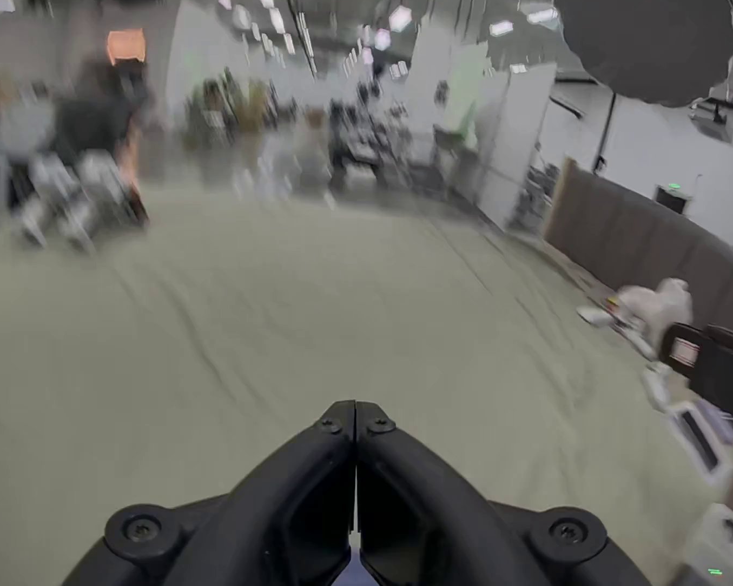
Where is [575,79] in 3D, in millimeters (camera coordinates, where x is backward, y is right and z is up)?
(-5379, 5490, 5383)

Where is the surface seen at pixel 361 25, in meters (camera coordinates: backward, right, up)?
(-5.076, -0.065, 5.932)

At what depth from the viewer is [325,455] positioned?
0.078 meters

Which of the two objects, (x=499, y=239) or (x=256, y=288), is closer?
(x=256, y=288)

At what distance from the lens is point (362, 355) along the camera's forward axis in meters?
0.424

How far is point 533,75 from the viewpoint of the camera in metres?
2.205

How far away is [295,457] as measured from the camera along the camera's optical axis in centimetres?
7.5

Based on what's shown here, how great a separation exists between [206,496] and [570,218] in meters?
1.331

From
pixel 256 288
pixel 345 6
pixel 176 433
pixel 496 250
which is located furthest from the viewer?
pixel 345 6

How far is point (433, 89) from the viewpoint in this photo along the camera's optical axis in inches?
190.64

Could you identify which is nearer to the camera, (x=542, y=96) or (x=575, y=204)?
(x=575, y=204)

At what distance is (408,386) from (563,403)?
25.7cm

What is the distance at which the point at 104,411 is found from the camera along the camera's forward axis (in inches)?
9.45

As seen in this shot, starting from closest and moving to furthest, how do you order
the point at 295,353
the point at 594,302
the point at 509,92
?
the point at 295,353 < the point at 594,302 < the point at 509,92

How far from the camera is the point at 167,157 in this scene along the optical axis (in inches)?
139.70

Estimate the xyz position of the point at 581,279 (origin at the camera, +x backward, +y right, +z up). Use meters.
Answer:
(-0.849, 0.704, 0.033)

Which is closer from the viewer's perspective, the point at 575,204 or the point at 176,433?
the point at 176,433

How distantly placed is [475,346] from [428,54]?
20.273 ft

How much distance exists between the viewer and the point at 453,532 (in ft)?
0.163

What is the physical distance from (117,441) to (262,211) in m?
0.721

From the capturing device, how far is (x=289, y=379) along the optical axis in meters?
0.361

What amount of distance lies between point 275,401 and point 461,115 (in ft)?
13.591

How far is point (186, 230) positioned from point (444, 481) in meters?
0.747
